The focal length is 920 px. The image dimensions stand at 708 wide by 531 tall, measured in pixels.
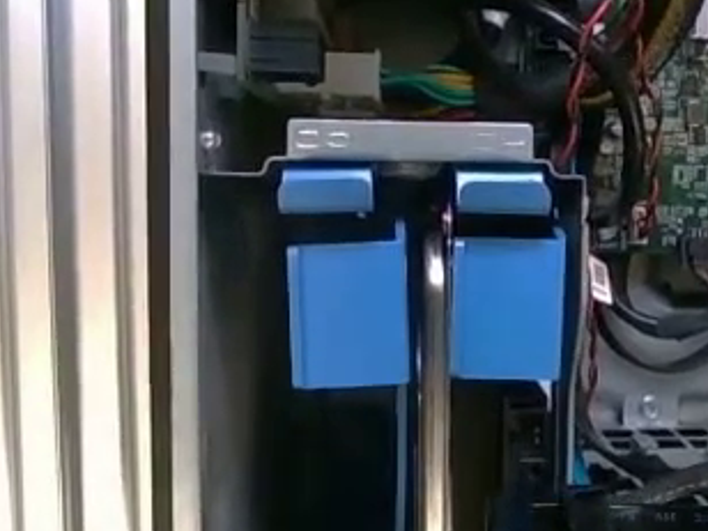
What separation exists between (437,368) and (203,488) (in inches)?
1.83

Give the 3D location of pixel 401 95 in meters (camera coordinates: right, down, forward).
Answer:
(0.012, -0.043, 0.229)

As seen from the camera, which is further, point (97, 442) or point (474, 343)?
point (97, 442)

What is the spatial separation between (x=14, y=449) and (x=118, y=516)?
0.137 ft

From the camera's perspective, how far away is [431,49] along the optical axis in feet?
0.952

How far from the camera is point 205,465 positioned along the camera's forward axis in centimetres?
16.6

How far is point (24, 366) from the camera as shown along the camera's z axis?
12.89 inches

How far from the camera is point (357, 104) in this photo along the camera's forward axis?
214mm

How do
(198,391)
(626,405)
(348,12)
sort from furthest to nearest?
1. (626,405)
2. (348,12)
3. (198,391)

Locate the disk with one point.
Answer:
(366, 467)

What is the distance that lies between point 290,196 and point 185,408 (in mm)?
40

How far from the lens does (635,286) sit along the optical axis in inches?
12.00

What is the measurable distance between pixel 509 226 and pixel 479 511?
0.055 m

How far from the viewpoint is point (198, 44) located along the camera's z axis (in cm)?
15.5

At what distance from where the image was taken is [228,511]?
0.198 m

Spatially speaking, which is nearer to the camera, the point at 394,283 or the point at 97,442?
the point at 394,283

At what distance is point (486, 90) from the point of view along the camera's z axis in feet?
0.796

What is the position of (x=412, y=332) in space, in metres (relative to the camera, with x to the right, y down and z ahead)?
(0.011, 0.012, 0.169)
